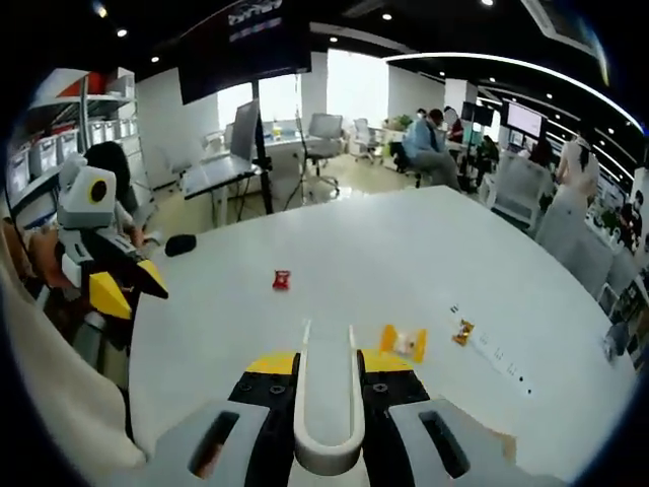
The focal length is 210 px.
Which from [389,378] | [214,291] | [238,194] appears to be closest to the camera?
[389,378]

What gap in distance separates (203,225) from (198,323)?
214.1cm

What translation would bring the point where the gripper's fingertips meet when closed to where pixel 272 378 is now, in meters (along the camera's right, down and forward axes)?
(-0.033, -0.007, -0.058)

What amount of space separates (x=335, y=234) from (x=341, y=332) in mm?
272

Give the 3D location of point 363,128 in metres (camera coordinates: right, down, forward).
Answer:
(0.692, -2.435, 3.730)

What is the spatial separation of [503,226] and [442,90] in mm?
6497

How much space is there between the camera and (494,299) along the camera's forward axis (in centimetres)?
34.6

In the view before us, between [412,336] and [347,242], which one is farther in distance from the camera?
[347,242]

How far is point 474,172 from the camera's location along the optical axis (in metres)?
3.068

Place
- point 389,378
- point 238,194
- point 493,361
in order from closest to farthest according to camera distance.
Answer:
point 389,378
point 493,361
point 238,194

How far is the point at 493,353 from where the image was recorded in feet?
0.830

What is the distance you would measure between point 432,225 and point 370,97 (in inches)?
195.42

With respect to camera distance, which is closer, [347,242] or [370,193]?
[347,242]

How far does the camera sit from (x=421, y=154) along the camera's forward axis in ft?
6.241

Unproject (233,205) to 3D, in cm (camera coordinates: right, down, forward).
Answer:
(-118.0, -56.6, 244.5)

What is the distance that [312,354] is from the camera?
0.928 feet

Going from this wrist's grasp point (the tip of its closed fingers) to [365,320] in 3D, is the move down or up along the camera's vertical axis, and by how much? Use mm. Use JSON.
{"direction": "down", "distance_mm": 57}

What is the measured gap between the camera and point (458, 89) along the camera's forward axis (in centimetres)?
374.2

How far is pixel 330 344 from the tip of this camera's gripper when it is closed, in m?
0.189

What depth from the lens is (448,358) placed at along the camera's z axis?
0.862 feet

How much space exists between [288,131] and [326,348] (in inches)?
93.19

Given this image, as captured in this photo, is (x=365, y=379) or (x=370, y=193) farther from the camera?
(x=370, y=193)

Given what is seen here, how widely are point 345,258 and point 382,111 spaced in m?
5.282

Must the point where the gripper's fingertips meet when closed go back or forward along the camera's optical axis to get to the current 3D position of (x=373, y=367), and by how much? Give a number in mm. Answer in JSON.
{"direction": "back", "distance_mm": 43}

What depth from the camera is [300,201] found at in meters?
2.474

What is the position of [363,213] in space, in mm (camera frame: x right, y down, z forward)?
(103, -111, 624)

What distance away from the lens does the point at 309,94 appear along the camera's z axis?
3.613m
